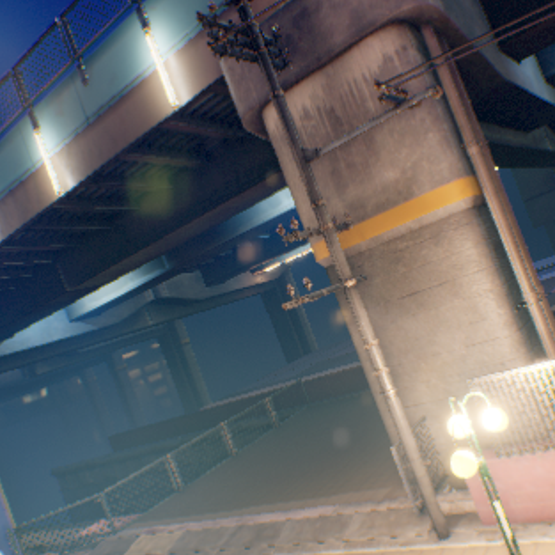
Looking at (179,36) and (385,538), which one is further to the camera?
(179,36)

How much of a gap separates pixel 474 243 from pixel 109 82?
10001 mm

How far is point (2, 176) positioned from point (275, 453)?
38.8 feet

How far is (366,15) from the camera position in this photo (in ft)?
31.2

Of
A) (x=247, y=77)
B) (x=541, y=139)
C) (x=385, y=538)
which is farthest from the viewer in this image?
(x=541, y=139)

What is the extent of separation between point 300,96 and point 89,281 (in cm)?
1422

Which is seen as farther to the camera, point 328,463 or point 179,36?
point 328,463

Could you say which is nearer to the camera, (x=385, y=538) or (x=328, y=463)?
(x=385, y=538)

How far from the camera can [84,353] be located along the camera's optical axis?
50.7m

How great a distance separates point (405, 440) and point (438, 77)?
6012 millimetres

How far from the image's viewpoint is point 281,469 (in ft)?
49.6

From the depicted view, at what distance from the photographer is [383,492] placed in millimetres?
10710

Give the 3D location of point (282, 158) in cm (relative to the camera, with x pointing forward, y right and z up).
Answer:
(1106, 13, 230)

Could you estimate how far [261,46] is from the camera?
888 cm

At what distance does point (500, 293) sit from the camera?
920cm

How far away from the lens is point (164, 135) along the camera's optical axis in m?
15.4

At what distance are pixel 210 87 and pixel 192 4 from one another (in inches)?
69.5

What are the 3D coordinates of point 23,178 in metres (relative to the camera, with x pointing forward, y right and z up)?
(17.15, -7.43, 2.92)

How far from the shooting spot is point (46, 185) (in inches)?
653

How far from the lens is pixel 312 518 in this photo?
10668mm

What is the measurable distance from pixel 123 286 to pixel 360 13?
22.1 meters

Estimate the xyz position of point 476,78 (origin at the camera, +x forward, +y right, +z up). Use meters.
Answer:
(11.46, 4.07, 4.03)

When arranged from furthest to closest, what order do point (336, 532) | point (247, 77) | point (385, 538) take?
point (247, 77)
point (336, 532)
point (385, 538)
